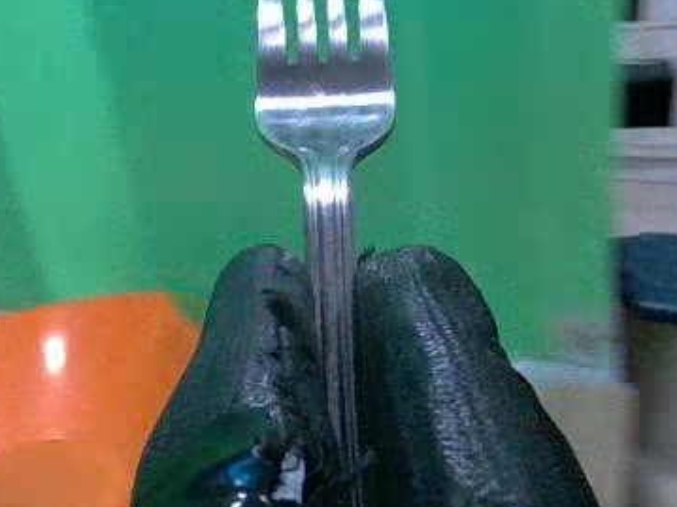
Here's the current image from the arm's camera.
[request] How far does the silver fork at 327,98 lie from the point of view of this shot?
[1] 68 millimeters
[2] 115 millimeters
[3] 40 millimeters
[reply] [2]
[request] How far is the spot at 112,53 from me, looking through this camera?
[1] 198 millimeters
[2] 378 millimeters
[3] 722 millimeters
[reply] [2]
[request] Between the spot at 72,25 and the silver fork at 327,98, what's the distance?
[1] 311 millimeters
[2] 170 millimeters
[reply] [1]
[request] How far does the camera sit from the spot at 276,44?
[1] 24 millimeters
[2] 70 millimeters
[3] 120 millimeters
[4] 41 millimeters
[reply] [3]
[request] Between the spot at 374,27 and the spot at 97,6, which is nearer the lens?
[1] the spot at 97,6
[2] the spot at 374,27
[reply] [2]
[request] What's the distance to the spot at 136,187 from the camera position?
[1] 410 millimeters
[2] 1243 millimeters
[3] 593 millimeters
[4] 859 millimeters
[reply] [1]
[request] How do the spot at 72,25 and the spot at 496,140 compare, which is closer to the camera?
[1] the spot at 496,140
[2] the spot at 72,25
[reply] [1]
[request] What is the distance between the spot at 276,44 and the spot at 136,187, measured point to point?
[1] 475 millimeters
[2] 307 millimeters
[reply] [2]
